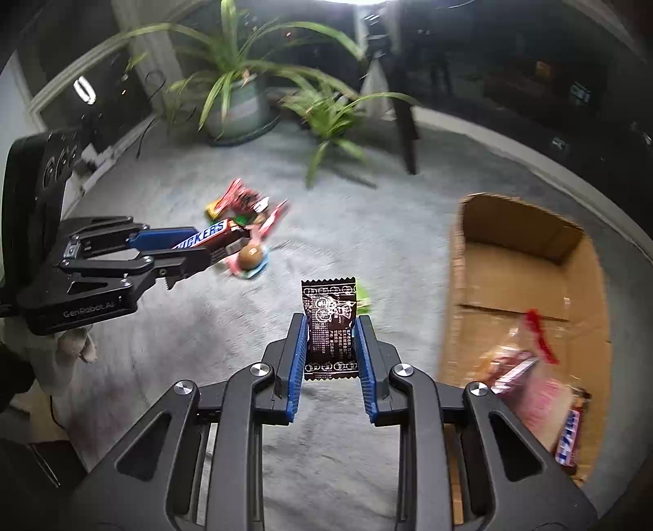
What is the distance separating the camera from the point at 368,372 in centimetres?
8.0

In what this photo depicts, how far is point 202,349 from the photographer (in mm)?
214

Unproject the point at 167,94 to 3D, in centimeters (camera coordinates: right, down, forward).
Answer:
(-53.3, -54.3, 57.5)

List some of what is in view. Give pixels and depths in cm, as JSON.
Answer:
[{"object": "cardboard box", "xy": [510, 261], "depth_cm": 21.6}, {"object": "small dark packet", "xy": [331, 326], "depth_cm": 12.0}]

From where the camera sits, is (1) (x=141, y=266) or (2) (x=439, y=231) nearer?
(1) (x=141, y=266)

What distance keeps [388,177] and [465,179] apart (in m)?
0.11

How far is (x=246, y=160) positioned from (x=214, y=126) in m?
0.11

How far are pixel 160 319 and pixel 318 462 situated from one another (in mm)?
221

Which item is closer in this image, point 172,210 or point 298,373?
point 298,373

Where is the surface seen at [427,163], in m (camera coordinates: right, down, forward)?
(0.140, -0.131, 0.313)

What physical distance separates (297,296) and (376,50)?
27.8 cm

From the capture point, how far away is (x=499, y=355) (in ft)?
0.45

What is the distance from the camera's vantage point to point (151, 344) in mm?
219

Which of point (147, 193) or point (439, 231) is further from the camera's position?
point (147, 193)

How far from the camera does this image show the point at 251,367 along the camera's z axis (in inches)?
3.04

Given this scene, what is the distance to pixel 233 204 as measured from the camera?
10.89 inches

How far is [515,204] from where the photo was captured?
7.31 inches

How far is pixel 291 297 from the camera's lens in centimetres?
23.4
